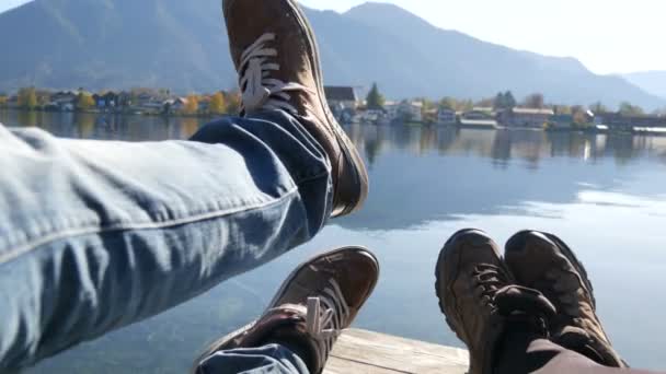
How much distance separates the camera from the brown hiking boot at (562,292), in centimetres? Approx. 115.0 cm
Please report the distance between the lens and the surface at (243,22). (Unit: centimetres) Approx. 130.4 cm
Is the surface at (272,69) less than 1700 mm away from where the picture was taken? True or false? True
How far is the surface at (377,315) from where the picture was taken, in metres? Approx. 1.637 m
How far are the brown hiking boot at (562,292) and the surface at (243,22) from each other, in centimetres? Approx. 63.3 cm
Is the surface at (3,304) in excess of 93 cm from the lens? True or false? False
